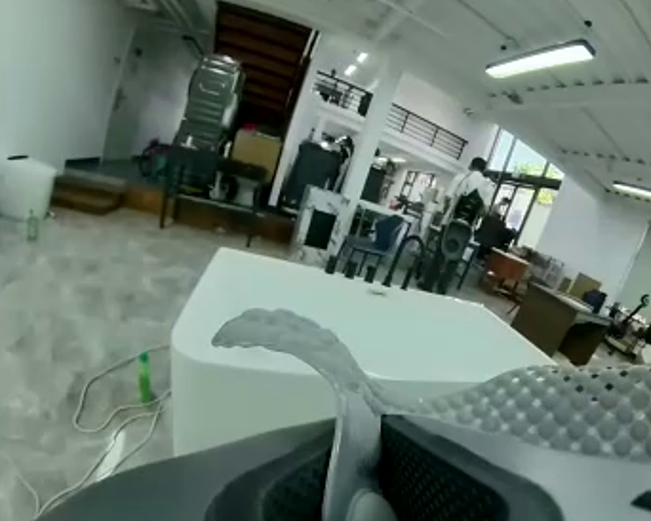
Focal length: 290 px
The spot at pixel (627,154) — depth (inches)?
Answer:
101.9
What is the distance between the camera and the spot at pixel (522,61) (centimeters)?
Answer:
184.2
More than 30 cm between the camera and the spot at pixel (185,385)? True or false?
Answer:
True.
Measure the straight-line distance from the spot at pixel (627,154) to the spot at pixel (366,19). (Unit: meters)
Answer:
3.978
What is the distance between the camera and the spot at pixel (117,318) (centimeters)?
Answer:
140.0
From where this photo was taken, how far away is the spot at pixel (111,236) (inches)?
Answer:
91.4
